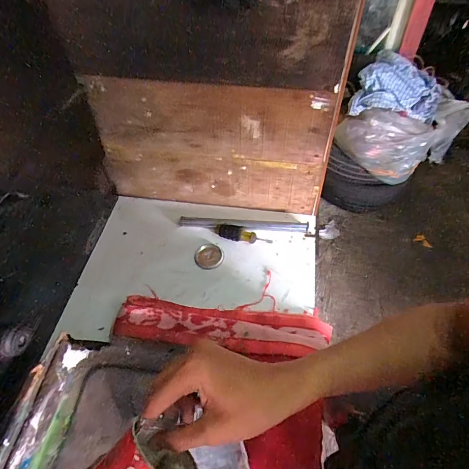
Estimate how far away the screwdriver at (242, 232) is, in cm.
86.6
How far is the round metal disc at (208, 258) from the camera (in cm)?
84.4
